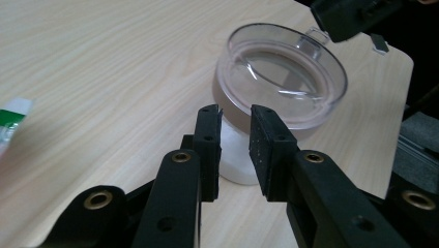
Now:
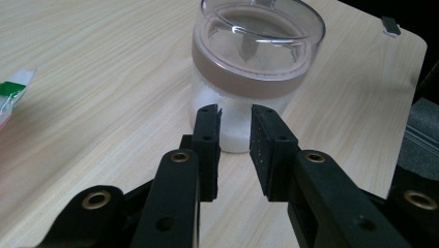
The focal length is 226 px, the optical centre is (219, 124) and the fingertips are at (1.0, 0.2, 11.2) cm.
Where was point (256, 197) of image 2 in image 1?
[258, 221]
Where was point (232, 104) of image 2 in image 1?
[241, 141]
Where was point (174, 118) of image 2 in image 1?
[173, 140]
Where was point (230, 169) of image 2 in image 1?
[230, 193]
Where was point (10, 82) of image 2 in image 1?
[5, 110]
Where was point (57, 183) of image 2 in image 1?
[54, 212]
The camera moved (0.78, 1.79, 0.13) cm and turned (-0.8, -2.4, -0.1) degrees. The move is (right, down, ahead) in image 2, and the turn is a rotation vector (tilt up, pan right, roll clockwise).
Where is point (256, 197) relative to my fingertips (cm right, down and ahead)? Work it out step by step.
Match in image 1: (258, 221)
Lens distortion: small
Corrected for the turn = (258, 221) rotated by (0.8, 2.4, 0.1) degrees = (267, 218)
Shift in y = 218 − 197 = 21 px
Pixels from centre = 218 − 124 = 94 px
Depth = (focal length × move down − pixels from centre × move ahead) ÷ shift = (226 × 1.79 − 94 × 0.13) ÷ 21 = (404.54 − 12.22) ÷ 21 = 392.32 ÷ 21 = 18.7 cm
Right of the camera ≈ 3.1 cm
Down from the camera ≈ 6.2 cm
Offset = (right, down, depth) − fingertips = (3.1, 6.2, 18.7) − (1.0, 0.2, 11.2) = (2.1, 6.0, 7.5) cm
Between the fingers? no
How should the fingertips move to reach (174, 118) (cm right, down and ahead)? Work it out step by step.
Match in image 1: (173, 140)
Lens distortion: small
Corrected for the turn = (173, 140) rotated by (0.8, 2.4, 0.1) degrees = (183, 137)
Shift in y = 137 − 118 = 19 px
Pixels from centre = 137 − 124 = 13 px
Depth = (focal length × move down − pixels from centre × move ahead) ÷ shift = (226 × 1.79 − 13 × 0.13) ÷ 19 = (404.54 − 1.69) ÷ 19 = 402.85 ÷ 19 = 21.2 cm
Right of the camera = (x − centre x) × depth ÷ focal length = (174 − 219) × 21.2 ÷ 226 = -4.2 cm
Down from the camera = (y − centre y) × depth ÷ focal length = (118 − 124) × 21.2 ÷ 226 = -0.6 cm
Offset = (right, down, depth) − fingertips = (-4.2, -0.6, 21.2) − (1.0, 0.2, 11.2) = (-5.2, -0.8, 10.0) cm
Between the fingers? no
